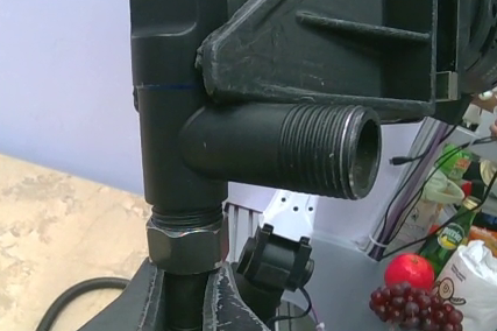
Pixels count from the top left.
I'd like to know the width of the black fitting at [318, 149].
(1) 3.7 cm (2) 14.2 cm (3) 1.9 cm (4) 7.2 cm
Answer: 3
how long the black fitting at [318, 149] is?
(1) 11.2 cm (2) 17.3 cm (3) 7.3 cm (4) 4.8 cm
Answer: 4
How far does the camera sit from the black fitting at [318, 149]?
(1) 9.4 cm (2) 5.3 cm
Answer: 1
